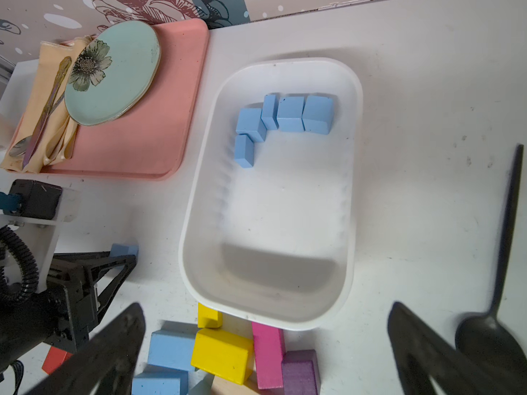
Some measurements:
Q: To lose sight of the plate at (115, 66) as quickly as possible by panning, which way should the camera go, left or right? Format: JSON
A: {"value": "right"}
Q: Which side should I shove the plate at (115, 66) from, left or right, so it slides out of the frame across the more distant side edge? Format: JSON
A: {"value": "left"}
